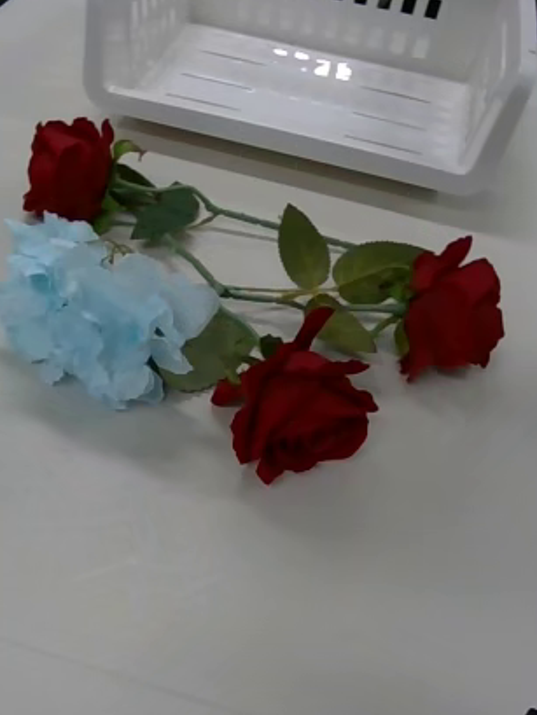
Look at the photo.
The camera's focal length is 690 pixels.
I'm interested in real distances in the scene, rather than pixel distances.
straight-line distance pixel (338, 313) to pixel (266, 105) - 30.7 centimetres
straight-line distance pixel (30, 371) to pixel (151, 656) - 19.8 centimetres
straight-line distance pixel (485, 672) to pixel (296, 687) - 9.6 centimetres
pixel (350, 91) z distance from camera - 72.7 centimetres
